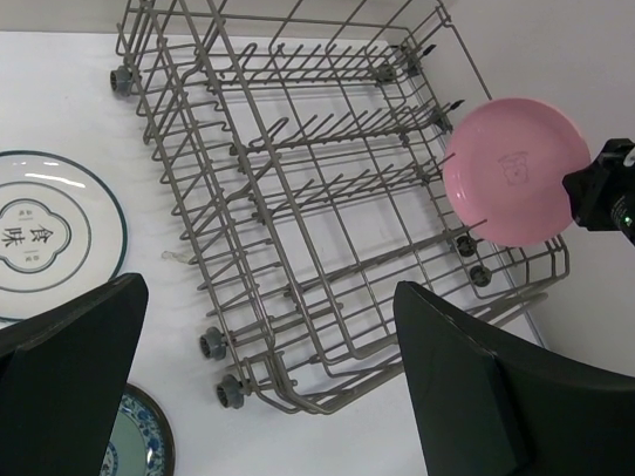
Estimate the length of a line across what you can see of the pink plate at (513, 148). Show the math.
Actual span ~ 19.0 cm
Edge pixels: (491, 240), (535, 100)
Span in pixels = sqrt((535 - 491)**2 + (240 - 100)**2) = 147 px
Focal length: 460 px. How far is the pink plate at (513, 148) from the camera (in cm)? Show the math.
Depth = focal length * actual span / span in pixels = 460 * 19.0 / 147 = 59.5 cm
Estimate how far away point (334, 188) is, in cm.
65.6
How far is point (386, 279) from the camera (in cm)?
64.1
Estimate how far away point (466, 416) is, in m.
0.090
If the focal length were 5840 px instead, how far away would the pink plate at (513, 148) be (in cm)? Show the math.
Depth = focal length * actual span / span in pixels = 5840 * 19.0 / 147 = 754.8 cm
